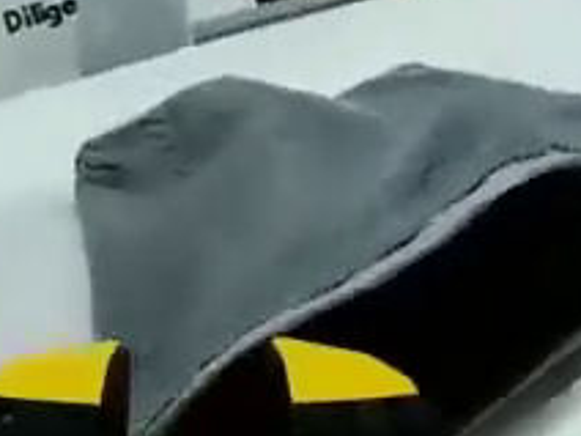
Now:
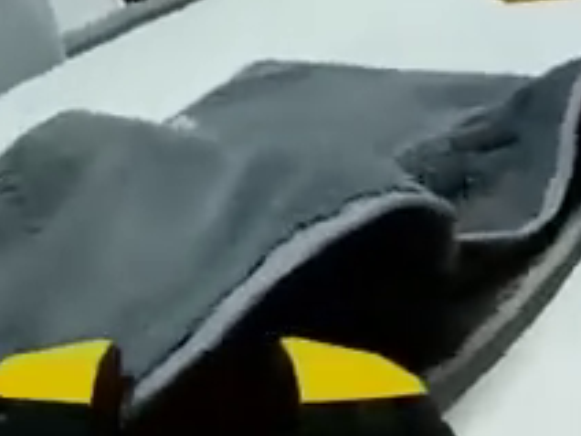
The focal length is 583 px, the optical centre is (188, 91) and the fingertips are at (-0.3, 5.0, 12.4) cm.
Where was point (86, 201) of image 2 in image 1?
[242, 156]
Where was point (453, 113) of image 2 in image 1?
out of view
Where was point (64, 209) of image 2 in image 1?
[218, 161]
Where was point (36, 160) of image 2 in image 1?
[196, 113]
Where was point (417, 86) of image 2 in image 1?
[564, 101]
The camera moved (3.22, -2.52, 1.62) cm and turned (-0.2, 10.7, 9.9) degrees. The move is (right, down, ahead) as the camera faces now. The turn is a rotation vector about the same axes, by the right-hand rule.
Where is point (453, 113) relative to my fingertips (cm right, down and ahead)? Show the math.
In image 1: out of view, so can't triangulate
Depth: about 27.5 cm
Right of the camera: about 13.5 cm
Down from the camera: about 1.1 cm
From the fingertips = (right, down, depth) - fingertips = (13.5, 1.1, 27.5) - (-0.3, 5.0, 12.4) = (13.8, -3.9, 15.1) cm
Between the fingers? no
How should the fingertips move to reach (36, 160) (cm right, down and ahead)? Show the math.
In image 1: (196, 113)
Lens distortion: too large to triangulate
Depth: about 37.2 cm
Right of the camera: about -10.0 cm
Down from the camera: about 4.5 cm
From the fingertips = (right, down, depth) - fingertips = (-10.0, 4.5, 37.2) - (-0.3, 5.0, 12.4) = (-9.7, -0.5, 24.8) cm
Between the fingers? no
